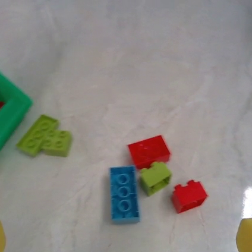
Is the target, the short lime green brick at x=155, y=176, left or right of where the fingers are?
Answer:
Right.
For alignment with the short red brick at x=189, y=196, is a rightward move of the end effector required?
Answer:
Yep.
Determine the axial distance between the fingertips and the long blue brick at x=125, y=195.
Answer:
15.1 cm.
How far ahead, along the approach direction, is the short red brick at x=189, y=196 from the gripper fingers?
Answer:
13.2 cm.
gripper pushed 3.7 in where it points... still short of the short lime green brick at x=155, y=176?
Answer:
Yep.
